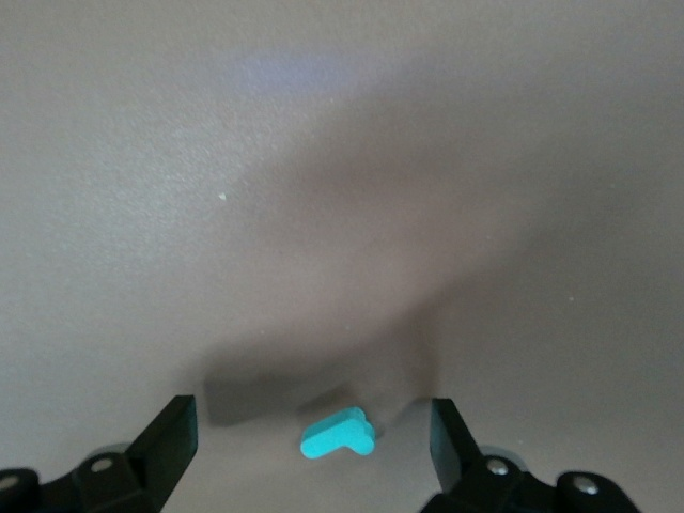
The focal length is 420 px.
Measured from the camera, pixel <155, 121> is 13.4 centimeters away.
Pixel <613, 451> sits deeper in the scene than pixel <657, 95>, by 2.8 centimeters.
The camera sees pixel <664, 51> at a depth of 12.5 centimeters.
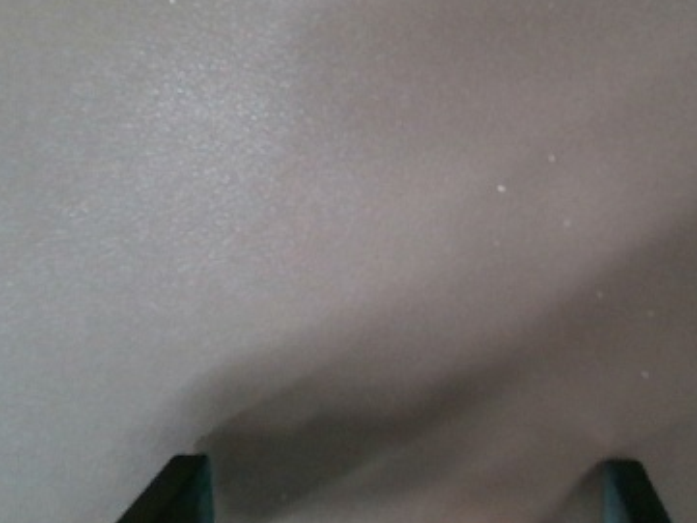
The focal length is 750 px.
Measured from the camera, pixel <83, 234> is 15.1 centimeters away.
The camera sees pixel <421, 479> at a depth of 15.1 centimeters.
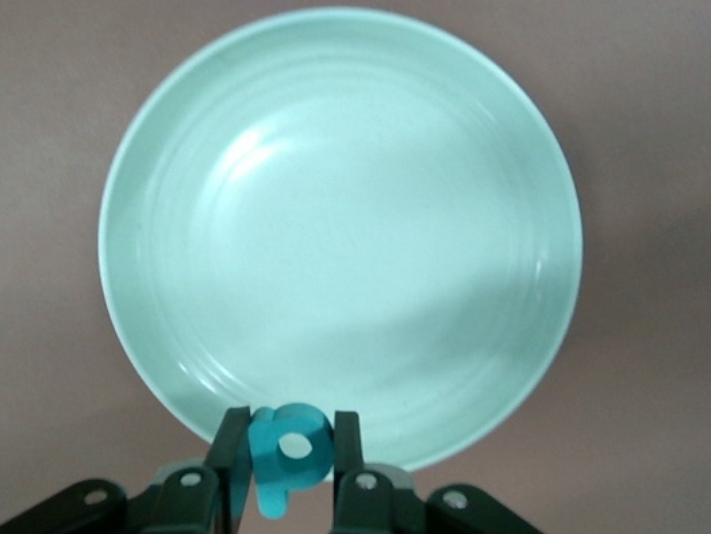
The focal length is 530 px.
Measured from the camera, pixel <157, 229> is 22.6 centimeters away.
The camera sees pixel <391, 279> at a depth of 23.9 centimeters.
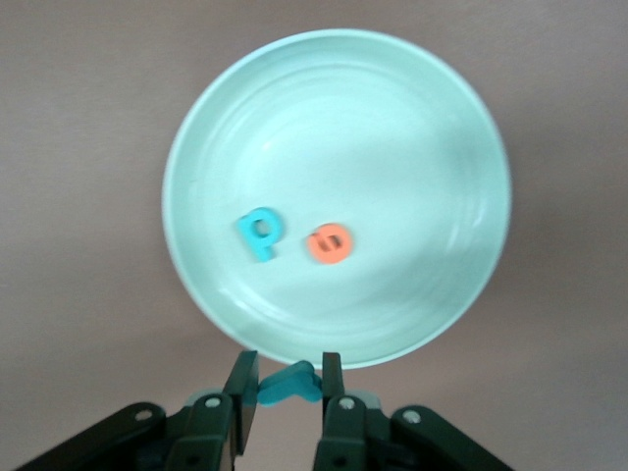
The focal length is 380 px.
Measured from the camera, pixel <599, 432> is 29.2 centimeters away.
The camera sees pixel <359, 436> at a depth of 10.1 centimeters.
